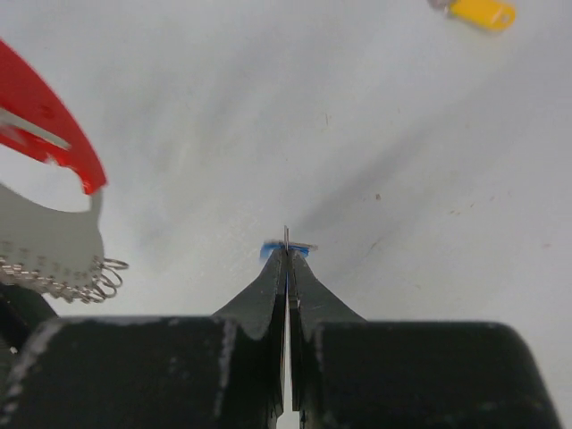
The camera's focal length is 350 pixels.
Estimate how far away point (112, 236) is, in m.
0.26
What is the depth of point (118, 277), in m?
0.26
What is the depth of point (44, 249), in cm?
15.2
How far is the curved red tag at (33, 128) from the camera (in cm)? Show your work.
Physical span ≈ 3.2 cm
Opposite edges: (11, 148), (62, 103)
Apparent span = √((62 − 11)² + (148 − 103)²) = 68 px
Depth = focal length × physical span ÷ apparent span = 350 × 3.2 ÷ 68 = 16.5 cm
